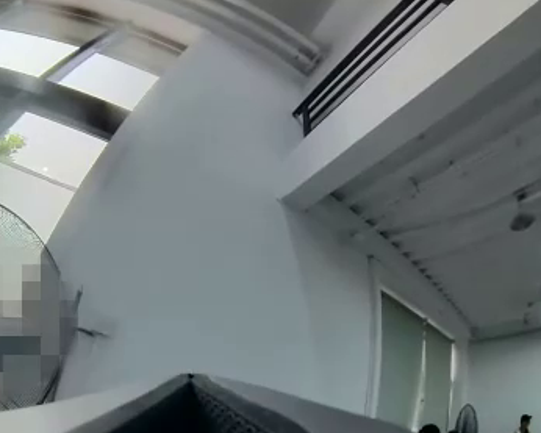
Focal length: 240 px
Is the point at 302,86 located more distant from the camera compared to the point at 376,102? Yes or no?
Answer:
yes
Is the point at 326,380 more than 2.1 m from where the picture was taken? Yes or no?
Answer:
no
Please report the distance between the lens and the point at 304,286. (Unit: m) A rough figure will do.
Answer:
Its depth is about 1.6 m.
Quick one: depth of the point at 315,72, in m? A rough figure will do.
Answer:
It's roughly 3.3 m from the lens.
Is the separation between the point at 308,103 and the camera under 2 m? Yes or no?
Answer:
no
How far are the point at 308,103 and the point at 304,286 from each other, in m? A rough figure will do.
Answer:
Straight line: 1.9 m.
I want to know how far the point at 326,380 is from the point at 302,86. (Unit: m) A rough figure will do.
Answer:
It comes to 3.5 m.
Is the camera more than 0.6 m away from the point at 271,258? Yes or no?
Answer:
yes
